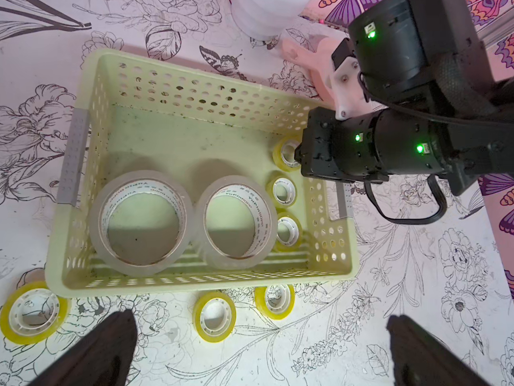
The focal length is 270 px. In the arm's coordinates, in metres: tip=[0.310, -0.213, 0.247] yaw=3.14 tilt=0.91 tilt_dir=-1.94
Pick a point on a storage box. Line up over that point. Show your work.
Storage box: pixel (79, 207)
Where the gripper would land: (173, 300)
Gap right in the picture ~ -0.093 m
Gap up in the picture ~ 0.073 m
Picture right, in the arm's axes = (cos(yaw), sin(yaw)) = (cos(3.14), sin(3.14)) = (-1.000, 0.002)
Picture up, in the arm's axes = (-sin(yaw), cos(yaw)) = (-0.002, -1.000)
Move = gap right * picture right + gap up * picture up = -0.093 * (-1.000, 0.002) + 0.073 * (-0.002, -1.000) = (0.093, -0.073) m
Target = tip + move = (0.310, -0.213) + (0.093, -0.073) = (0.403, -0.286) m
Length of the move = sqrt(0.093**2 + (-0.073)**2) = 0.118 m
Already lined up (within 0.02 m)? 0.118 >= 0.02, so no
